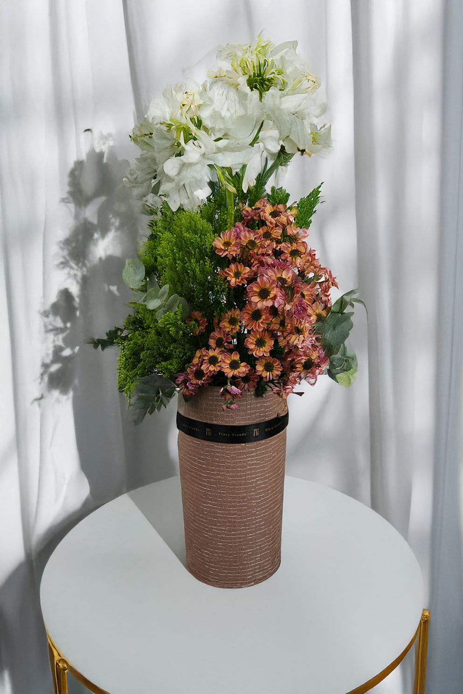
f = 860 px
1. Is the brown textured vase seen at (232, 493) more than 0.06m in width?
Yep
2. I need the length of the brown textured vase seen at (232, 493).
0.243m
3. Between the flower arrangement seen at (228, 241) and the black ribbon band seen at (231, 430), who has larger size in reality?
The flower arrangement
